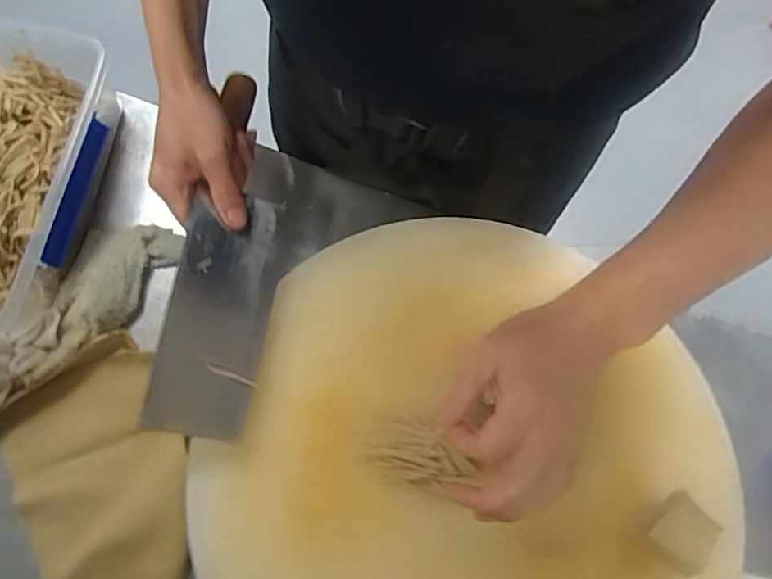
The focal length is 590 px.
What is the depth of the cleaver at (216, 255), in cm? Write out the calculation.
Edge pixels: (253, 82), (170, 434)
Actual size ≈ 31.3 cm
Apparent size = √((253 − 170)² + (434 − 82)²) = 362 px
Distance = focal length × actual size / apparent size = 590 × 31.3 / 362 = 51.0 cm
